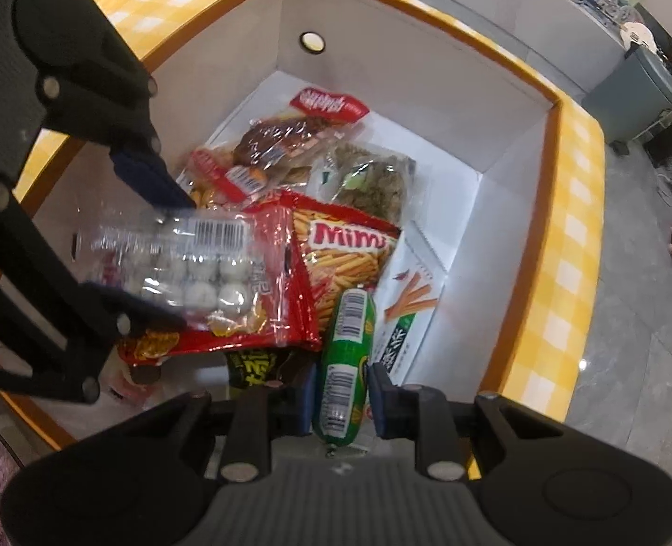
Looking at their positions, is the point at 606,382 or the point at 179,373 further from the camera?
the point at 606,382

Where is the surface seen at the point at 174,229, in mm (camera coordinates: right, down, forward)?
(-72, -20, 145)

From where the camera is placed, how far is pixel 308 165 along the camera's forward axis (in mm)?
217

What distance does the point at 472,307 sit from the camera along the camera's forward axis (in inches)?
7.00

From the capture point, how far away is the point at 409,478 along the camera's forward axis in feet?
0.165

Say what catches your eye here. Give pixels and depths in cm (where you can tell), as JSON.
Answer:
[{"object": "bin", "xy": [640, 89]}, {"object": "black-yellow pack", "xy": [254, 363], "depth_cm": 15.9}, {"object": "green sausage", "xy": [348, 347], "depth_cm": 13.7}]

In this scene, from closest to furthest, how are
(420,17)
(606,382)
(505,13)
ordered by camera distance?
(420,17), (606,382), (505,13)

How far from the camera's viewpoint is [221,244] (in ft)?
0.486

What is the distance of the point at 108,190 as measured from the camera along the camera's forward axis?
155mm

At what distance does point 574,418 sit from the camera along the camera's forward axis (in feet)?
2.178

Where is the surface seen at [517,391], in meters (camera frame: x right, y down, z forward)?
(0.135, 0.087, 0.225)

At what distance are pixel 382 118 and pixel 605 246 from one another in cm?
93.6

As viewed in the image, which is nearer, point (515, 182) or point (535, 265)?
point (535, 265)

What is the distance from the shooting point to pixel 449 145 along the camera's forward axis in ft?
0.844

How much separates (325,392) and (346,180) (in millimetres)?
131

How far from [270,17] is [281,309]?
0.205 metres

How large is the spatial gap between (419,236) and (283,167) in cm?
9.6

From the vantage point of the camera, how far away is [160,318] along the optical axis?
5.10 inches
